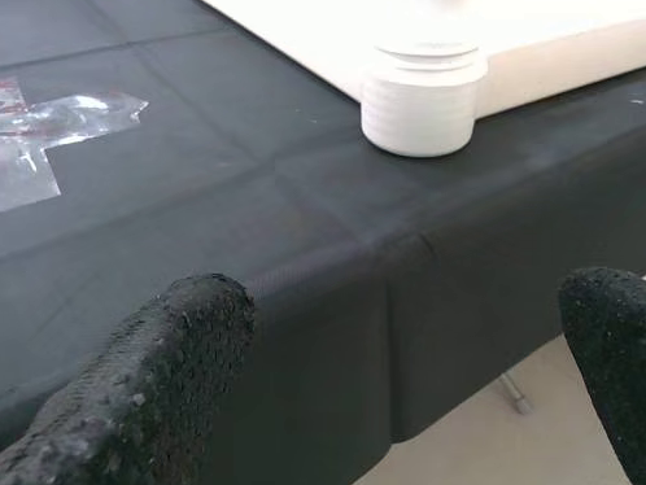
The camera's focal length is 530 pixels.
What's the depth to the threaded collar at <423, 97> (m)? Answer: 0.244
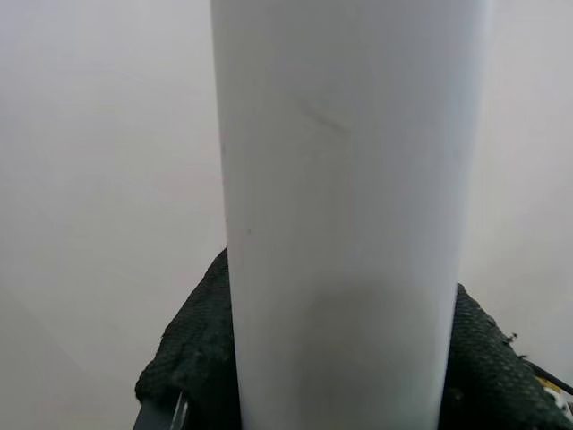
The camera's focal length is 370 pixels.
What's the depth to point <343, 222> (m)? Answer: 0.062
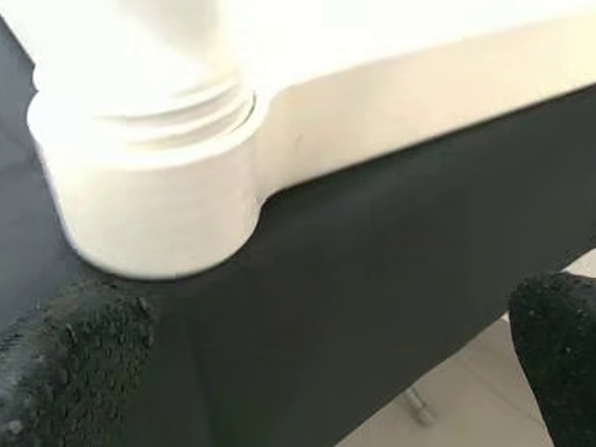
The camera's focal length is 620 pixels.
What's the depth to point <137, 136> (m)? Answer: 0.147
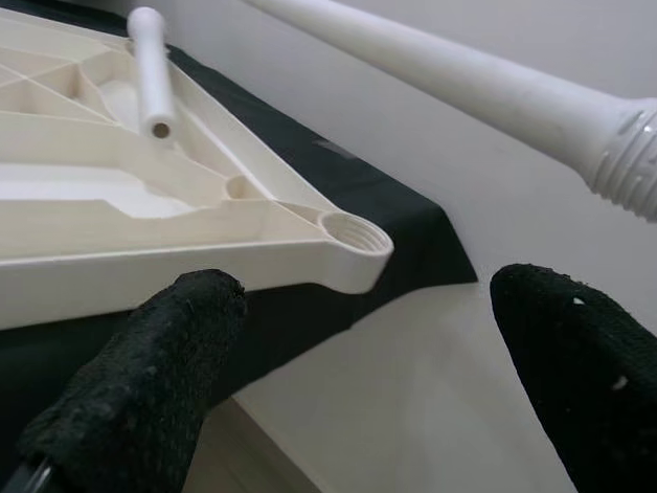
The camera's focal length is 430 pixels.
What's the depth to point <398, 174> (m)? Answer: 0.554
